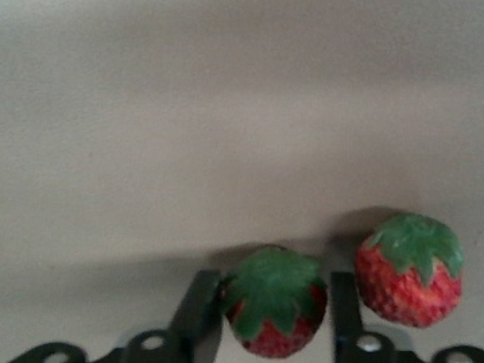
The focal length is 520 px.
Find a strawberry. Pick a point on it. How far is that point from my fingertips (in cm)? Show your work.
Where the fingertips would meet: at (279, 302), depth ~ 16.4 cm
Strawberry: at (274, 298), depth ~ 14.4 cm
Ahead = object depth - fingertip depth = 14.4 - 16.4 = -2.0 cm
Right of the fingertips ~ 0.0 cm
Down from the fingertips ~ -0.8 cm
Straight-line distance = sqrt(ahead**2 + right**2 + down**2) = sqrt((-2.0)**2 + 0.0**2 + (-0.8)**2) = 2.2 cm
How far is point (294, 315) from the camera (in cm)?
14.4
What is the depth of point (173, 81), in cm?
14.4
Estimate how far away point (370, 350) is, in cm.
11.4
